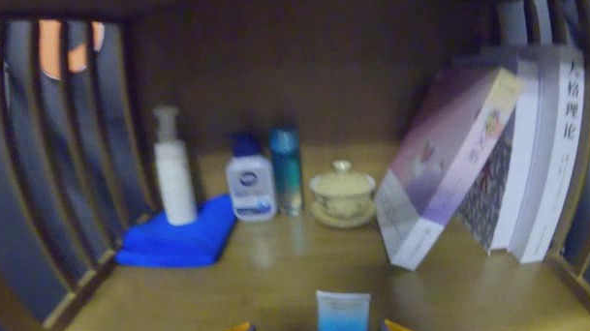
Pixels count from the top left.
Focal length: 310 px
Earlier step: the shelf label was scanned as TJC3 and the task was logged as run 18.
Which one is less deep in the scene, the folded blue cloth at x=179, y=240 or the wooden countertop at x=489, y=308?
The wooden countertop

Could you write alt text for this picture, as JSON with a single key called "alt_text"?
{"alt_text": "A blurry view of a wooden shelf with bottles, a blue cloth, a lidded pot and some books"}

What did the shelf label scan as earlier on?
The shelf label was scanned as TJC3.

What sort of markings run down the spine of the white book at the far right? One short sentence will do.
The spine has dark Chinese characters running down it.

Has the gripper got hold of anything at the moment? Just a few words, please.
Nothing, by the look of it

